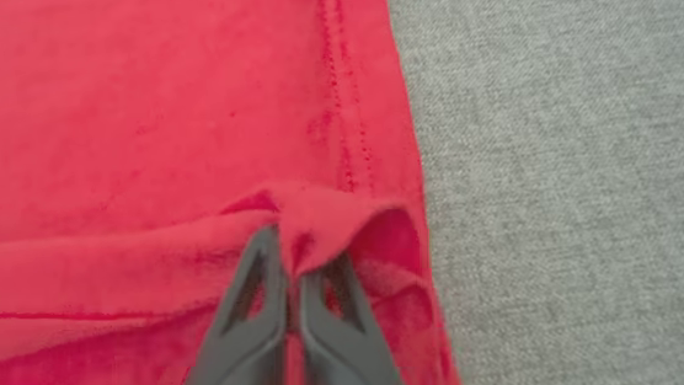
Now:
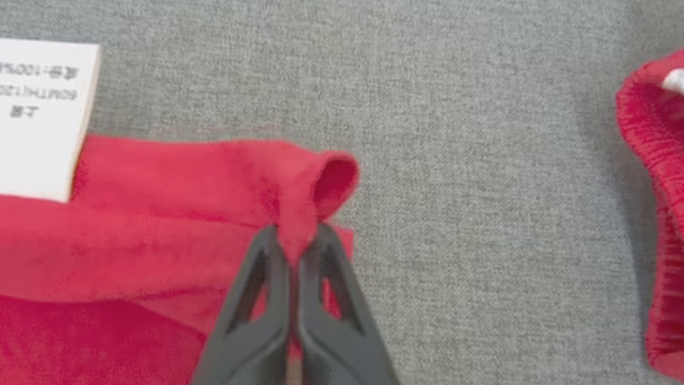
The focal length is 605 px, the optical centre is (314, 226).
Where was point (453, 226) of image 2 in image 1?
[629, 167]
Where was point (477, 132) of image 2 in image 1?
[617, 56]
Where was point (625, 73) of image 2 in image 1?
out of view
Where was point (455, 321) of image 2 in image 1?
[673, 276]
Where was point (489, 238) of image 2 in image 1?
[676, 169]
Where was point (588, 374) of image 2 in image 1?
out of view
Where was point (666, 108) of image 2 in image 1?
out of view
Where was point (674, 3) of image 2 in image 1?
out of view
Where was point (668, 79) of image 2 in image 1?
out of view
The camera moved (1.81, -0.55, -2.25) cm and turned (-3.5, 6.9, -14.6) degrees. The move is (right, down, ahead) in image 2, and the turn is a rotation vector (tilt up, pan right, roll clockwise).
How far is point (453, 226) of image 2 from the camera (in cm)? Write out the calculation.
Match in image 1: (629, 167)
Lens distortion: small
With the camera's turn undone = (629, 167) rotated by (3.5, -6.9, 14.6) degrees = (552, 203)
Disparity in x = 552 − 453 = 99 px
Pixels from centre = 552 − 314 = 238 px
Depth = (focal length × move right − pixels from centre × move ahead) / disparity = (605 × 1.81 − 238 × (-2.25)) / 99 = (1095.05 − (-535.5)) / 99 = 1630.55 / 99 = 16.5 cm
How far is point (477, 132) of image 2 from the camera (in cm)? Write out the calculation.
Match in image 1: (617, 56)
Lens distortion: small
With the camera's turn undone = (617, 56) rotated by (3.5, -6.9, 14.6) degrees = (571, 97)
Disparity in x = 571 − 477 = 94 px
Pixels from centre = 571 − 314 = 257 px
Depth = (focal length × move right − pixels from centre × move ahead) / disparity = (605 × 1.81 − 257 × (-2.25)) / 94 = (1095.05 − (-578.25)) / 94 = 1673.3 / 94 = 17.8 cm
